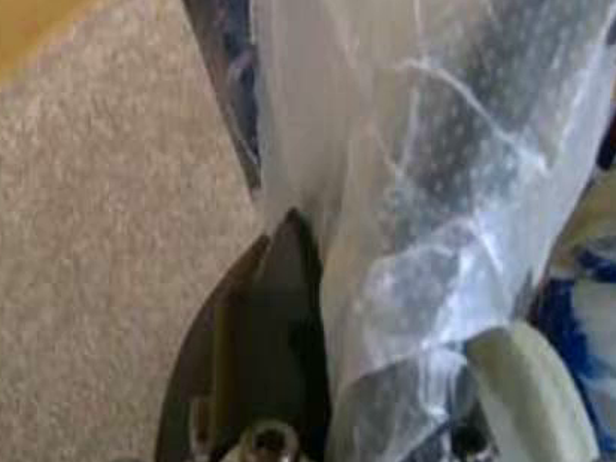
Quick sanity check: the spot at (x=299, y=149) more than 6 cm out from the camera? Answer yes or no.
Yes

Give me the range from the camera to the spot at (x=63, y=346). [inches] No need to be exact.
The spot at (x=63, y=346) sits about 16 in away.

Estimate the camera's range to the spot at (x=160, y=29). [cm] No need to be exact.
Maybe 50 cm.

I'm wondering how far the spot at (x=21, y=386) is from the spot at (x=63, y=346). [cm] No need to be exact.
Best guess: 3 cm.

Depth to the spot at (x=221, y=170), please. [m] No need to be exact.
Depth: 0.49 m.

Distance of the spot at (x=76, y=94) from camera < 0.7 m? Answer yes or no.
Yes

